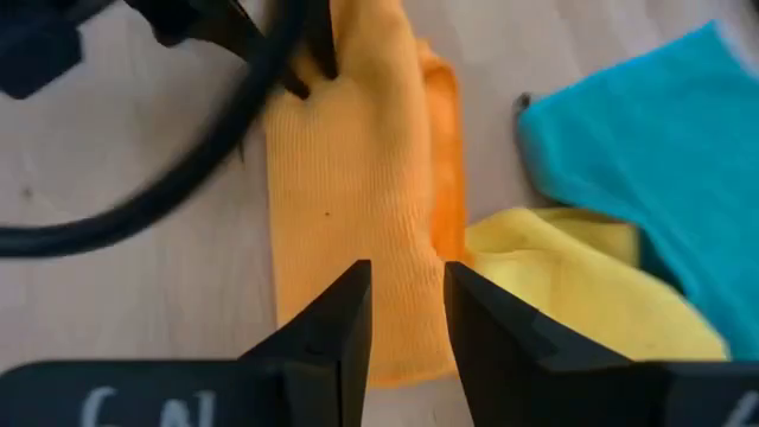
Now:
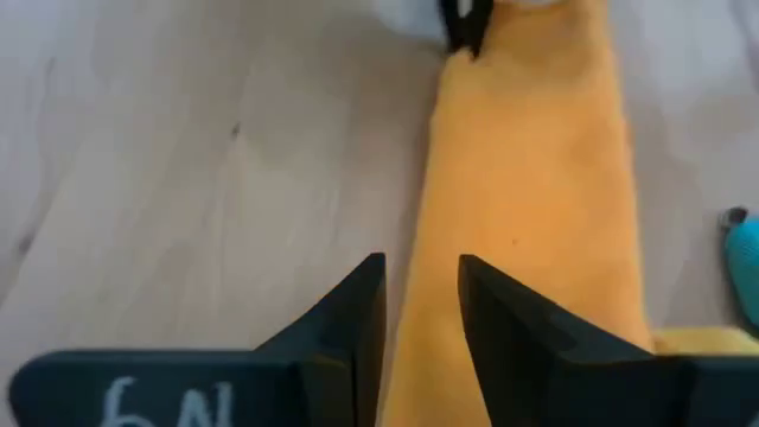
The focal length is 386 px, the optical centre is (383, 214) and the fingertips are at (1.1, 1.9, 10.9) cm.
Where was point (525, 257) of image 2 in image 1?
[342, 226]
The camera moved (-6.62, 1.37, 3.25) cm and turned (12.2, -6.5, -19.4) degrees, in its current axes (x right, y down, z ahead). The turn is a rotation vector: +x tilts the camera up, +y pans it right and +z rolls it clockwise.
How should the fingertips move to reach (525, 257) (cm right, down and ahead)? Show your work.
In image 1: (342, 226)
Lens distortion: small
With the camera's turn undone = (342, 226) rotated by (-12.2, 6.5, 19.4) degrees = (369, 301)
Shift in x = 369 − 525 = -156 px
Pixels from centre = 369 − 383 = -14 px
Depth = (focal length × move right − pixels from centre × move ahead) ÷ shift = (386 × (-6.62) − (-14) × 3.25) ÷ (-156) = (-2555.32 − (-45.5)) ÷ (-156) = -2509.82 ÷ (-156) = 16.1 cm
Right of the camera = (x − centre x) × depth ÷ focal length = (525 − 383) × 16.1 ÷ 386 = 5.9 cm
Down from the camera = (y − centre y) × depth ÷ focal length = (257 − 214) × 16.1 ÷ 386 = 1.8 cm
From the fingertips = (right, down, depth) − fingertips = (5.9, 1.8, 16.1) − (1.1, 1.9, 10.9) = (4.8, -0.1, 5.2) cm
Would the fingertips close on that exact spot? no
